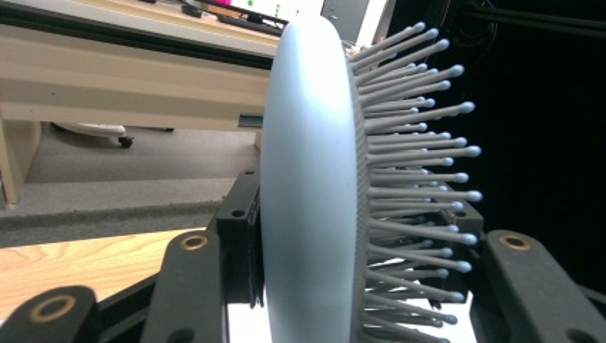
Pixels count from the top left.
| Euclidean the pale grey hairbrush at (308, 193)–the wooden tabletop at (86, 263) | 307 mm. |
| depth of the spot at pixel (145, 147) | 1687 mm. |
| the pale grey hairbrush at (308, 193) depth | 65 mm. |
